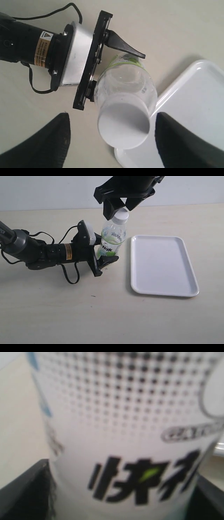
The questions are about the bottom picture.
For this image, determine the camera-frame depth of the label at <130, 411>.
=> 0.048 m
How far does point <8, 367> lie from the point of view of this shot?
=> 0.412 m
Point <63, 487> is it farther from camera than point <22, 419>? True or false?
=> false
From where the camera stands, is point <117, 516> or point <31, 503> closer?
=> point <117, 516>
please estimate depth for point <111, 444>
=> 0.053 m
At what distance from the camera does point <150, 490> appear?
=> 0.063 m
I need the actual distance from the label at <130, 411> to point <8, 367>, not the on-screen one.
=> 0.436 m
